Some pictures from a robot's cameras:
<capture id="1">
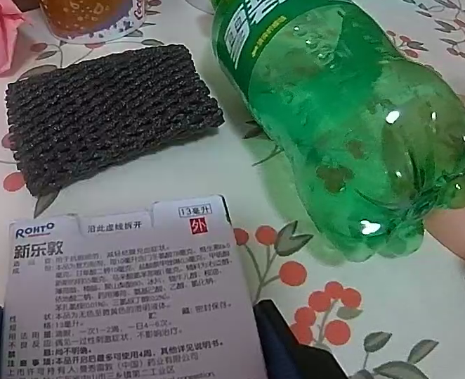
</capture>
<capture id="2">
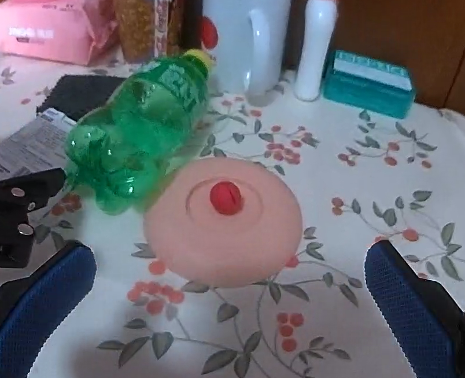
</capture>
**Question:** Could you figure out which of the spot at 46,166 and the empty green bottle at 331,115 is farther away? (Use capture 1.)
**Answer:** spot at 46,166

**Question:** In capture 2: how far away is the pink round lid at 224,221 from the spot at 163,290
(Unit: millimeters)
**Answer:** 54

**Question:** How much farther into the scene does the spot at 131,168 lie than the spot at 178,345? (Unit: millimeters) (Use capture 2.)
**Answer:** 38

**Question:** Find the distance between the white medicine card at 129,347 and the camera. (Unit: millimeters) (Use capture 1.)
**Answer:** 100

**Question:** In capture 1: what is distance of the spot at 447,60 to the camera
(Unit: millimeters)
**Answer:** 241

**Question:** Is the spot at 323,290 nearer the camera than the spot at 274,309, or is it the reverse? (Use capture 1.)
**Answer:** spot at 274,309

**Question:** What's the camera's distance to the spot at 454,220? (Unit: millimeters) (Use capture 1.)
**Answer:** 152

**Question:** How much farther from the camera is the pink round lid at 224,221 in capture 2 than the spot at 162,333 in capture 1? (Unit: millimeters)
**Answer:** 105

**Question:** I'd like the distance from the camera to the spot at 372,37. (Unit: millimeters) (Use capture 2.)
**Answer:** 327

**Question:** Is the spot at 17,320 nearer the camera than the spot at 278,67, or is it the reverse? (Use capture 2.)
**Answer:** spot at 17,320

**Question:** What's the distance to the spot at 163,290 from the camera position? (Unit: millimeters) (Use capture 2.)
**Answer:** 184

